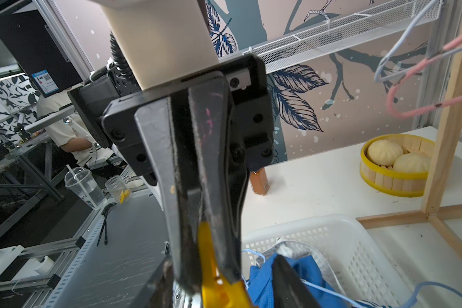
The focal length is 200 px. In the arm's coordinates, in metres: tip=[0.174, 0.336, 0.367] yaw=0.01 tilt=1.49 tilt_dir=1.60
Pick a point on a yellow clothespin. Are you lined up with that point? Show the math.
Yellow clothespin: at (225, 303)
Spot straight below the gripper: (222, 264)
Error right in the image ~ 0.003 m
Error up in the image ~ -0.020 m
Image right, in the arm's axes = (cos(yaw), sin(yaw)) = (cos(0.01), sin(0.01)) = (1.000, 0.010)
Image up, in the arm's axes = (-sin(yaw), cos(yaw)) = (-0.010, 1.000)
Move = error right * image right + error up * image up = 0.003 * (1.000, 0.010) + (-0.020) * (-0.010, 1.000) = (0.003, -0.020) m
Target = tip + move = (0.174, 0.336) + (0.003, -0.020) = (0.177, 0.316) m
Length of the move = sqrt(0.003**2 + (-0.020)**2) = 0.02022 m
Lined up (within 0.02 m)? 0.02022 >= 0.02, so no
